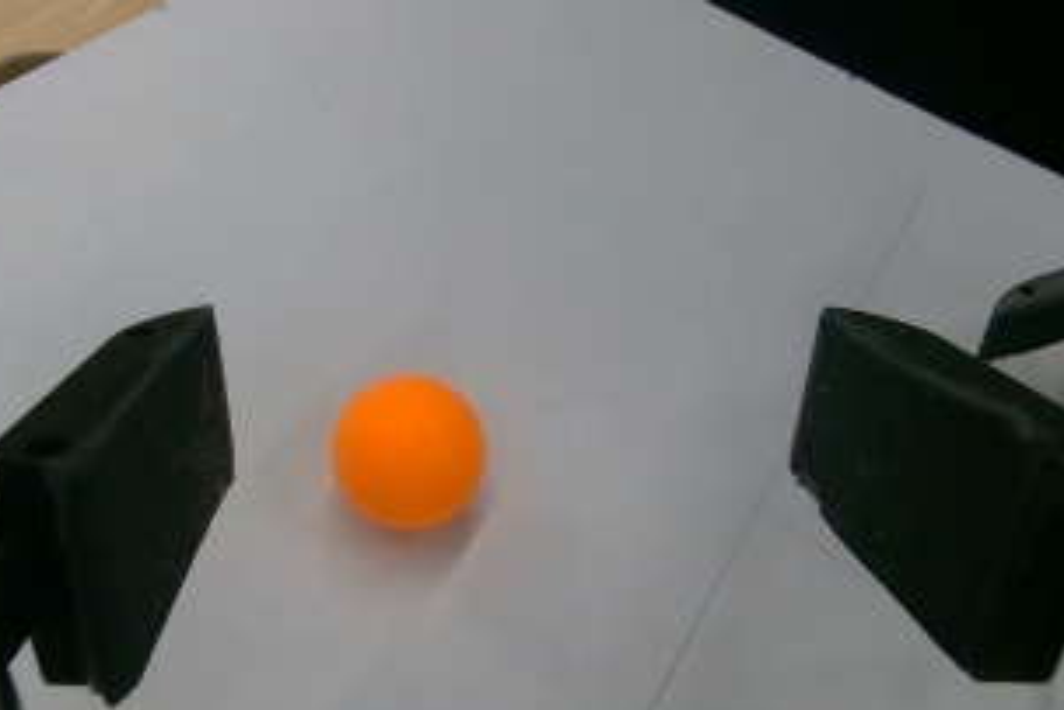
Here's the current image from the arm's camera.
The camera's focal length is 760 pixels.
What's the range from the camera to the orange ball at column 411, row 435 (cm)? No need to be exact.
Roughly 18 cm.
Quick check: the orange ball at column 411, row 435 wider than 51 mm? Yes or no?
No
